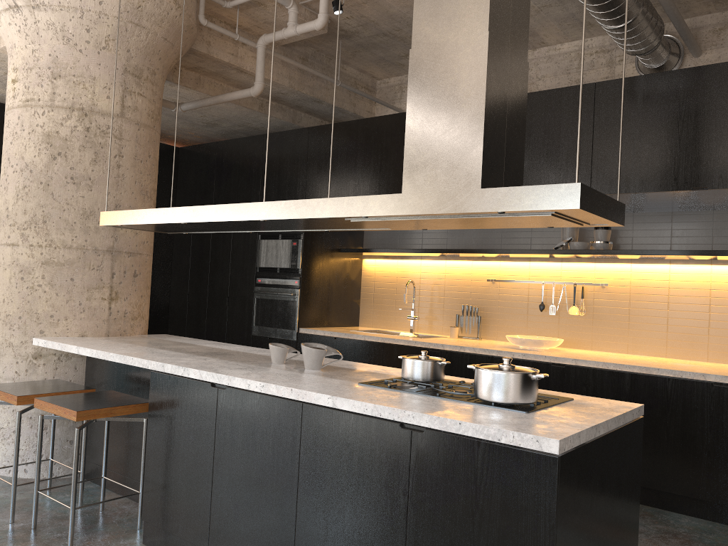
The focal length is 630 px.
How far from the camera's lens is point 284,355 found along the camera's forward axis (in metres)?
3.43

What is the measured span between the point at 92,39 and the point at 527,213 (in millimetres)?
3437

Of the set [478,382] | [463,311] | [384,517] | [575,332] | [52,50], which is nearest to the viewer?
[384,517]

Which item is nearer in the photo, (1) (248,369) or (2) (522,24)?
(2) (522,24)

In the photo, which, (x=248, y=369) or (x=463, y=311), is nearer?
(x=248, y=369)

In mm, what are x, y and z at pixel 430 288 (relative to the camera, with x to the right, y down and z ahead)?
(704, 162, 6676)

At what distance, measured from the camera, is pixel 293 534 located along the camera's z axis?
261 cm

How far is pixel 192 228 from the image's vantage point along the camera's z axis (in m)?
3.94

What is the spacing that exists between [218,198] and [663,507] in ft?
17.7

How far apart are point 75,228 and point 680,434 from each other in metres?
4.31

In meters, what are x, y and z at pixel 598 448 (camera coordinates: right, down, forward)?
(0.84, 0.63, 2.25)

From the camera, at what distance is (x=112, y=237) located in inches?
174

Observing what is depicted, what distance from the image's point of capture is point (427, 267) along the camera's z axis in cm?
671

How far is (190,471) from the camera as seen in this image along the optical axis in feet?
9.98

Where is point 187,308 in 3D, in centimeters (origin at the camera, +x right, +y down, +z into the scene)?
(-212, 42, 757)

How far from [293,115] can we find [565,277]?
3374 mm

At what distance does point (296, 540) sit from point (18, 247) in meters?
2.95

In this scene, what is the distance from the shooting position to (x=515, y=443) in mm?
2038

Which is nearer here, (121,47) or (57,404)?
(57,404)

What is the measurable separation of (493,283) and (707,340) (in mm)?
1938

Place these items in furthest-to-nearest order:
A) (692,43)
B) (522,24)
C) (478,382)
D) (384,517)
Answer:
(692,43), (522,24), (478,382), (384,517)

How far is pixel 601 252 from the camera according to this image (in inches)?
205

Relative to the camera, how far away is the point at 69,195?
428cm
